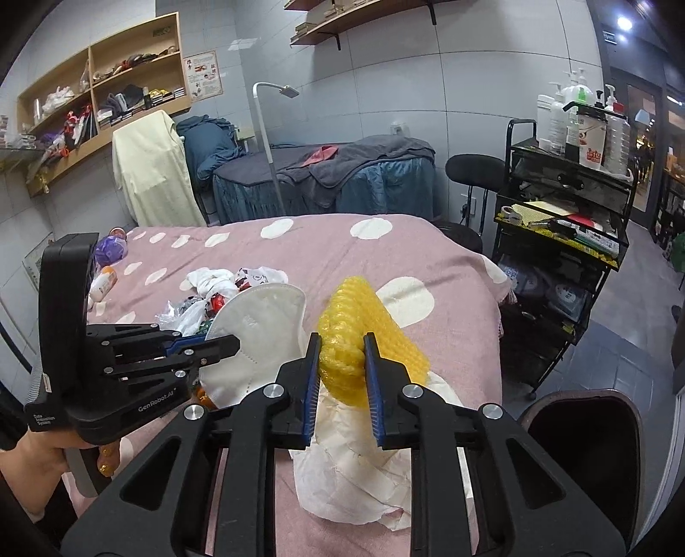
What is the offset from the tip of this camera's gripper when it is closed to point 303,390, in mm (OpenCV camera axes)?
(-15, 2, -46)

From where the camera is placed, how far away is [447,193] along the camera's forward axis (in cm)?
122.7

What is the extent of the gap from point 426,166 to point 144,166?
5.064 ft

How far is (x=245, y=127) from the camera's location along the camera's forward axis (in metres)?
2.401

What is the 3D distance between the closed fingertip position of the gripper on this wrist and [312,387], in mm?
45

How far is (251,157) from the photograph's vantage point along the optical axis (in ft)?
6.384

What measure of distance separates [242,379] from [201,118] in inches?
110.83

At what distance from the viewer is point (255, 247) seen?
47.3 cm

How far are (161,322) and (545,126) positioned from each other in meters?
0.957

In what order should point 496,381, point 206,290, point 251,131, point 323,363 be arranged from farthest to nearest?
point 251,131 > point 206,290 > point 496,381 > point 323,363

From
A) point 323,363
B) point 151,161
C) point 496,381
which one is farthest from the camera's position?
point 151,161

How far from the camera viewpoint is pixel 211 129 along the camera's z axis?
6.662 feet

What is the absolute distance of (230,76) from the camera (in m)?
2.096

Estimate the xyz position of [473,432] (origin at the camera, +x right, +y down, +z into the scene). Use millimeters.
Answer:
(40, 48, 63)

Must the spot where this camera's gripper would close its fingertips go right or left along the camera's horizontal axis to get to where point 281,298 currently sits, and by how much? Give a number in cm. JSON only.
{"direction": "left", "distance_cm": 5.1}

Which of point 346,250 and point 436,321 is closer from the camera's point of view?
point 436,321

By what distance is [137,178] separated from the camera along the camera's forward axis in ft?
3.653

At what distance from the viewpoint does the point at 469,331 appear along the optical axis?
0.783ft

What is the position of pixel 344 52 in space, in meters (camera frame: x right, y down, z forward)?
(0.005, -1.366, 1.172)

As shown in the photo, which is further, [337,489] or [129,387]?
[337,489]

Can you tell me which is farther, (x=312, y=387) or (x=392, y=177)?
(x=392, y=177)

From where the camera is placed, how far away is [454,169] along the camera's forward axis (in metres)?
0.939

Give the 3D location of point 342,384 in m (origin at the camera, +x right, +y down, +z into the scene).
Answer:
(0.000, 0.046, 0.109)

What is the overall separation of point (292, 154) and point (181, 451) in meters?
1.714

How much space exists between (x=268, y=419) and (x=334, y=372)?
1.62 inches

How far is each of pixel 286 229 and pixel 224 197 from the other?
1.523m

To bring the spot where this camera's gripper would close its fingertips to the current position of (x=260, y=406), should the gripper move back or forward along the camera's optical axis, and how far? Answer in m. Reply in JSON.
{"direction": "back", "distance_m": 0.058}
